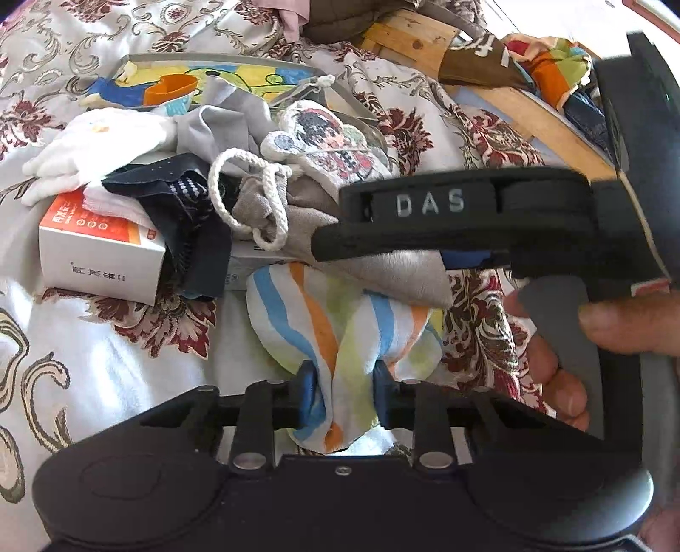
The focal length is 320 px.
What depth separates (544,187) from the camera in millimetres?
74

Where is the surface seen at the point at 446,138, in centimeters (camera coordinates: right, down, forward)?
(13.9, -20.9, 37.7)

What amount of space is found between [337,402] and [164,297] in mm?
119

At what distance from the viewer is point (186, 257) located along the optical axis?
0.159 m

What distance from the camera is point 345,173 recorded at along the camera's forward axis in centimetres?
19.4

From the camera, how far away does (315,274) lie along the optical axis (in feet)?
0.605

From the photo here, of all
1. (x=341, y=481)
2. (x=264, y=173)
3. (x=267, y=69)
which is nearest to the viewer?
(x=341, y=481)

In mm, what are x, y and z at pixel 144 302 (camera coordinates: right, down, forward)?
(-117, 5, 160)

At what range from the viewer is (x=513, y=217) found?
78 millimetres

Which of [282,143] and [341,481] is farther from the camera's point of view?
[282,143]

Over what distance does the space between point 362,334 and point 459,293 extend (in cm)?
12.5

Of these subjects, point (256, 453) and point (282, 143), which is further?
point (282, 143)

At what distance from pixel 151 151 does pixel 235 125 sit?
0.212 ft

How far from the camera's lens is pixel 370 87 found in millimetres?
447

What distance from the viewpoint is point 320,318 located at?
17.0 centimetres

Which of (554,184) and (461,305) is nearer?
(554,184)

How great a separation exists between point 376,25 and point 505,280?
28.97 inches

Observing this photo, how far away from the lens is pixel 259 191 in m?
0.160

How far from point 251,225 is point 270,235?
12 mm

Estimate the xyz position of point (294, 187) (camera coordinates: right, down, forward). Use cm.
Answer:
(-3.0, -6.4, 18.4)

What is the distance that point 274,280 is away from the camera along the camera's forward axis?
0.602 feet

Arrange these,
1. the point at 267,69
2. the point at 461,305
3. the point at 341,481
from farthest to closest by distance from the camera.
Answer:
the point at 267,69, the point at 461,305, the point at 341,481

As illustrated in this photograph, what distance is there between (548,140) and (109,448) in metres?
0.624
